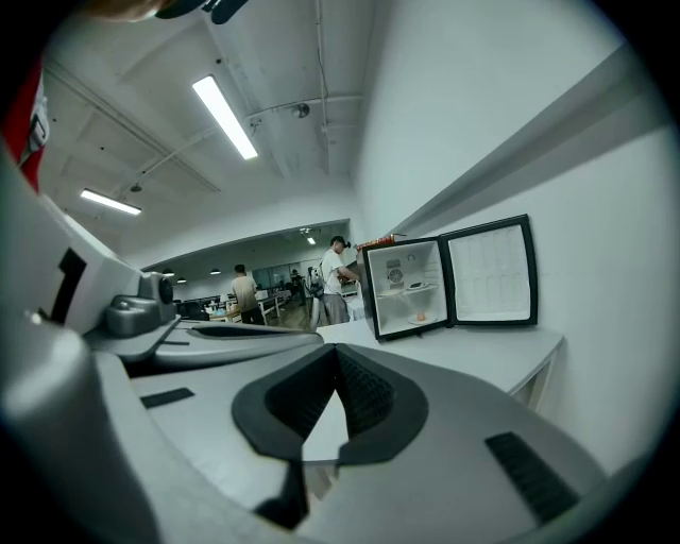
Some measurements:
what depth is point 249,200 at
Answer in centimeters. Leave out the unit.
Answer: 294
Tell me: point 451,235 or point 338,166, which is nearer the camera?
Answer: point 451,235
Camera distance of point 306,184 in centimeters? Leave out the unit.
Answer: 301
